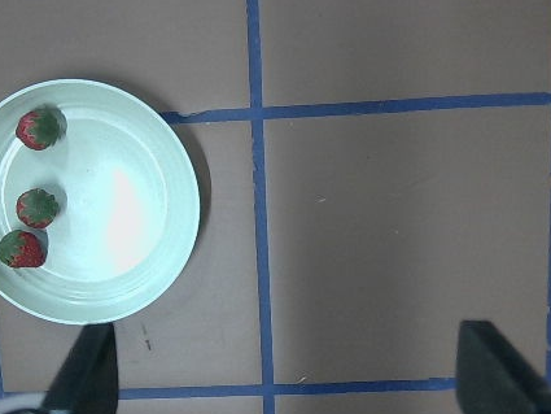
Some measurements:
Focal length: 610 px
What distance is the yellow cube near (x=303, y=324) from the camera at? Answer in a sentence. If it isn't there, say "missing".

missing

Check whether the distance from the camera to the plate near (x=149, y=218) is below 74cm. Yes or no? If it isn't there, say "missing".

Yes

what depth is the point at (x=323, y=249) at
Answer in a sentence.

It's 50.8cm away.

